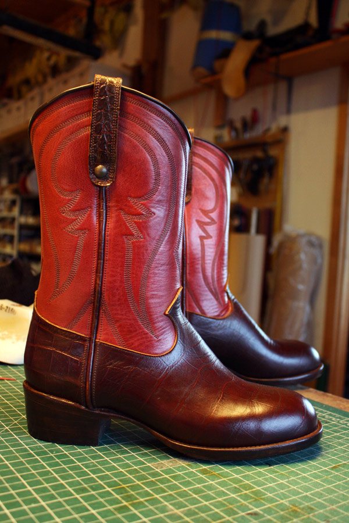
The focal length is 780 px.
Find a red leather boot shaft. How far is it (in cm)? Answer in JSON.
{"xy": [124, 214], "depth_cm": 81.8}
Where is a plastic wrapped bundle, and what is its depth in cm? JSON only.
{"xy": [294, 287], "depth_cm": 216.6}
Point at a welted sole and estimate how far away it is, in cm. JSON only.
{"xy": [95, 423], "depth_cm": 82.9}
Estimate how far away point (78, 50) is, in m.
2.423
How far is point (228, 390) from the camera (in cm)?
82.7
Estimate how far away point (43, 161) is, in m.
0.835
